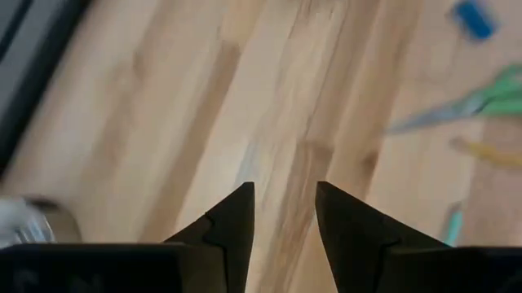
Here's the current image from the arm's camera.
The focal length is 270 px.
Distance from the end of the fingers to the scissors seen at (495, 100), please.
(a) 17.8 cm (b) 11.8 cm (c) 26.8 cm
c
